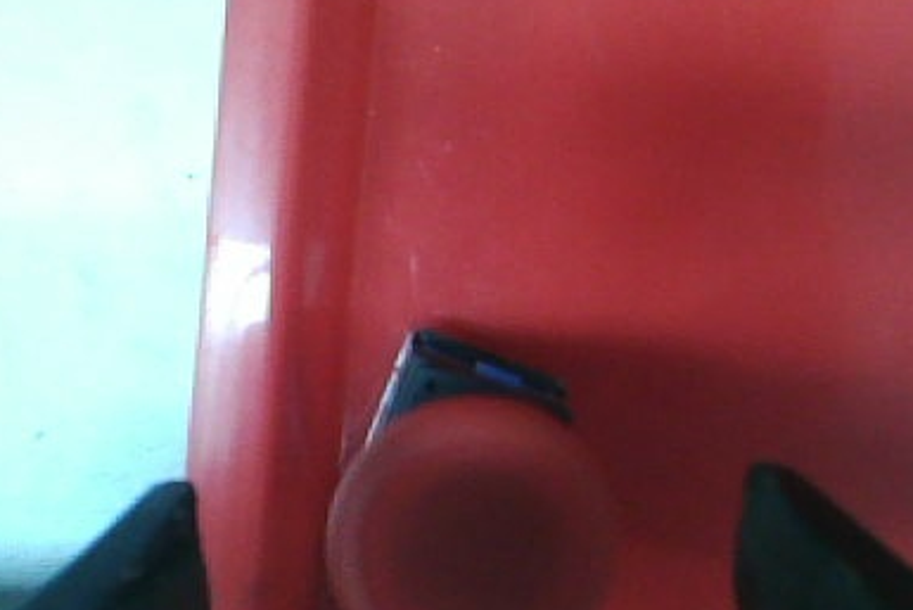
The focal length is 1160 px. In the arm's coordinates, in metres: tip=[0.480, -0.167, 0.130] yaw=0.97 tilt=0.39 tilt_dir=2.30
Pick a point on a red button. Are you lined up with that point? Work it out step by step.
Red button: pixel (473, 554)
Spot straight below the gripper: (476, 511)
Offset right in the image ≈ 0.000 m
Offset up in the image ≈ -0.005 m
Image right, in the arm's axes = (cos(yaw), sin(yaw)) = (cos(0.97), sin(0.97)) = (0.565, 0.825)
Image up, in the arm's axes = (-sin(yaw), cos(yaw)) = (-0.825, 0.565)
Move = offset right × image right + offset up × image up = 0.000 × (0.565, 0.825) + (-0.005) × (-0.825, 0.565) = (0.004, -0.003) m
Goal = tip + move = (0.480, -0.167) + (0.004, -0.003) = (0.484, -0.170) m
Length of the move = √(0.004² + (-0.003)²) = 0.005 m
Lined up (within 0.02 m)? 0.005 < 0.02, so yes
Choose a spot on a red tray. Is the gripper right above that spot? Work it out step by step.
Red tray: pixel (857, 131)
Spot straight below the gripper: (476, 511)
Offset right in the image ≈ 0.081 m
Offset up in the image ≈ 0.054 m
Image right, in the arm's axes = (cos(yaw), sin(yaw)) = (cos(0.97), sin(0.97)) = (0.565, 0.825)
Image up, in the arm's axes = (-sin(yaw), cos(yaw)) = (-0.825, 0.565)
Move = offset right × image right + offset up × image up = 0.081 × (0.565, 0.825) + 0.054 × (-0.825, 0.565) = (0.001, 0.097) m
Goal = tip + move = (0.480, -0.167) + (0.001, 0.097) = (0.481, -0.070) m
Length of the move = √(0.001² + 0.097²) = 0.097 m
Lined up (within 0.02 m)? 0.097 ≥ 0.02, so no
